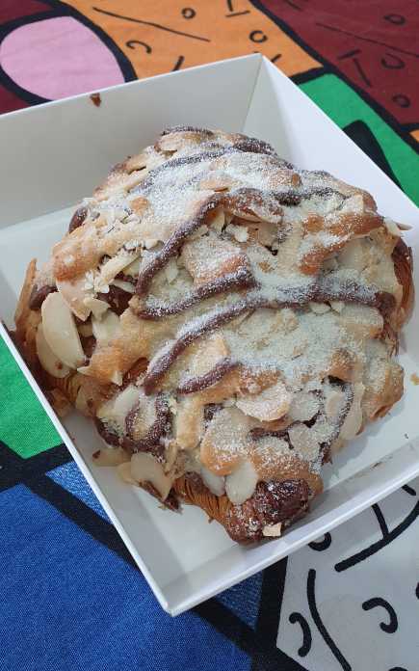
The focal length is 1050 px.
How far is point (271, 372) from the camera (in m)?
0.311
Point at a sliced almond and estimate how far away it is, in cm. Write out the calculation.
Pixel: (62, 331)
Endpoints: (49, 294), (74, 367)
Apparent size = sqrt((74 - 49)^2 + (367 - 294)^2) = 77 px
Physical size: about 2.4 cm
Depth = focal length * physical size / apparent size = 1050 * 2.4 / 77 = 32.7 cm
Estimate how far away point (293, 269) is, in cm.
32.3
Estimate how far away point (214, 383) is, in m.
0.309
